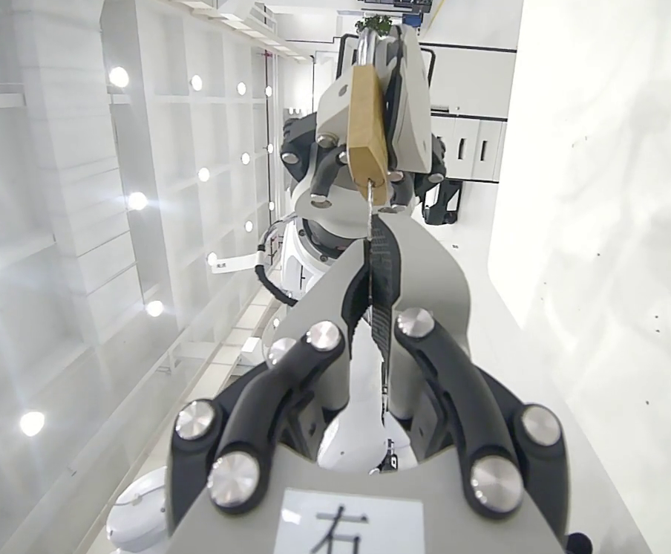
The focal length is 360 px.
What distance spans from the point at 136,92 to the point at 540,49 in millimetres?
4349

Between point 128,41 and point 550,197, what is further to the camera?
point 128,41

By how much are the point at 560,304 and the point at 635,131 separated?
0.612ft

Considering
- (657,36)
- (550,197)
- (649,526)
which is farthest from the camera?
(550,197)

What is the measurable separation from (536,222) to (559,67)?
17.5 centimetres

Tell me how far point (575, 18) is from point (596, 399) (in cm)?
36.5

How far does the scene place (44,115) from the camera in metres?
2.754

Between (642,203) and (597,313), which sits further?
(597,313)

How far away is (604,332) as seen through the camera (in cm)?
28.9

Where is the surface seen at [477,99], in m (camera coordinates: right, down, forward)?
(0.765, -0.942, 1.764)

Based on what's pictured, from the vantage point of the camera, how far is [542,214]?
400 millimetres

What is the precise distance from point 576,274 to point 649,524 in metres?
0.200

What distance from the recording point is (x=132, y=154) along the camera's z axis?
12.465 ft

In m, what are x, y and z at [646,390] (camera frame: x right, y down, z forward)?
(0.221, 0.082, 0.241)

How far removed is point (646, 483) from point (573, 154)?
28.2 centimetres

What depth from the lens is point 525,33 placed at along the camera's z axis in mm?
426

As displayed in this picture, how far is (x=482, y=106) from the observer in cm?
177.6

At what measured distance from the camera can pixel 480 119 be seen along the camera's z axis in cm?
180.0

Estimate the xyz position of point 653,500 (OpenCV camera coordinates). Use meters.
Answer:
(0.218, 0.154, 0.232)

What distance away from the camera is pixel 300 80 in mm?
5776

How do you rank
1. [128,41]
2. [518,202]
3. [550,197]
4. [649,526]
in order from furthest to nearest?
[128,41] → [518,202] → [550,197] → [649,526]

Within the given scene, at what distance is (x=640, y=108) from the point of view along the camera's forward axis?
23.3cm

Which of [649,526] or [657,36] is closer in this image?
[657,36]
